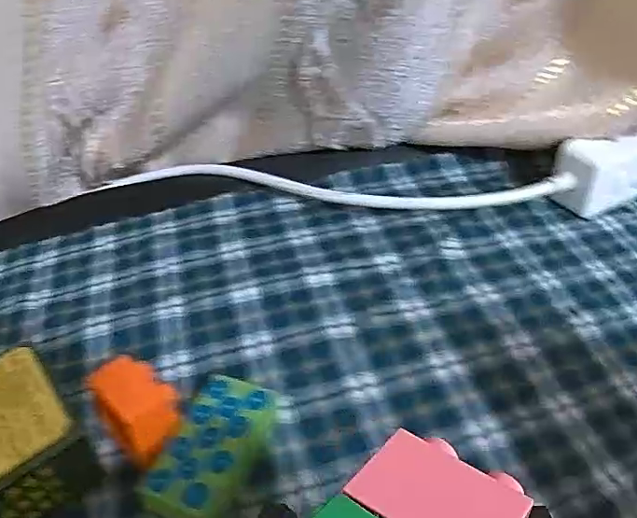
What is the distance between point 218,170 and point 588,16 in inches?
11.15

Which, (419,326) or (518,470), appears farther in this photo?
(419,326)

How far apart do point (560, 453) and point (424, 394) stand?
0.062 metres

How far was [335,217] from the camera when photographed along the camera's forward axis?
34.5cm

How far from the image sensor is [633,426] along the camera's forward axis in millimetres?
209

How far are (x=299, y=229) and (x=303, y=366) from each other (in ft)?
0.358

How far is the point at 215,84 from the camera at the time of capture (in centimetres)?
33.3

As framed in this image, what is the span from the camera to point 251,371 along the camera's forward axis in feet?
0.811

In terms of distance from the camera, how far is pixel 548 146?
1.168ft

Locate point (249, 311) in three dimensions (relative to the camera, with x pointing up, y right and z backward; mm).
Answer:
(-25, -34, -279)

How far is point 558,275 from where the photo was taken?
0.965ft

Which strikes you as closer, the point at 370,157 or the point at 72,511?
the point at 72,511

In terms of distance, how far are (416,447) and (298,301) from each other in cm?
18.0

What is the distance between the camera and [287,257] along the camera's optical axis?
0.314m

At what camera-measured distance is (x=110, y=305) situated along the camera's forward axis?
0.950ft

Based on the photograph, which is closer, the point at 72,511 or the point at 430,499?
the point at 430,499

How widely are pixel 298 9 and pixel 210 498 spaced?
23.9 centimetres

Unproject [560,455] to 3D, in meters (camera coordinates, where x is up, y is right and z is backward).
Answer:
(-0.076, 0.095, -0.201)

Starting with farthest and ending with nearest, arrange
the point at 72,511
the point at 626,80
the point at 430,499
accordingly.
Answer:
the point at 626,80 > the point at 72,511 > the point at 430,499

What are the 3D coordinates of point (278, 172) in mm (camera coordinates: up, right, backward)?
(58, -27, -383)

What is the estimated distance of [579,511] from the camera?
0.589ft

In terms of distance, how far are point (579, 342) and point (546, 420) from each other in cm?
5.5

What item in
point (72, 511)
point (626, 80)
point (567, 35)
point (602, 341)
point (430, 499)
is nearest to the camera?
point (430, 499)
